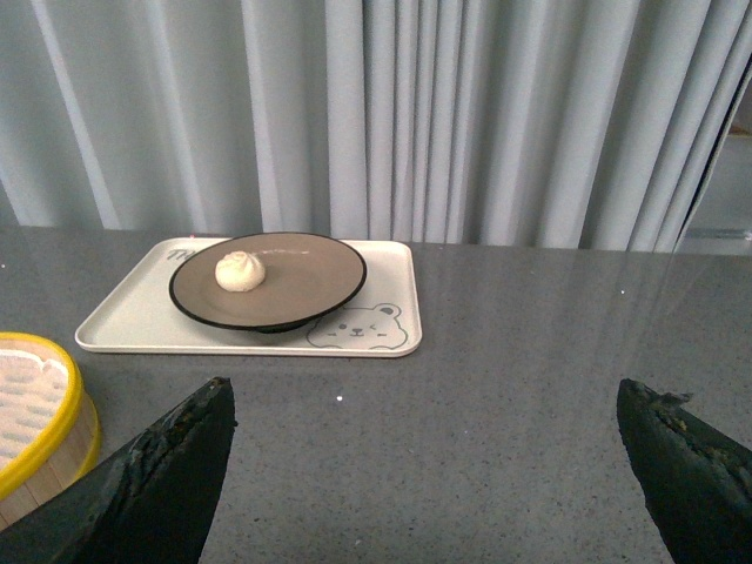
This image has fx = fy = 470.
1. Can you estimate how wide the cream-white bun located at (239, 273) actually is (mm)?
roughly 57 millimeters
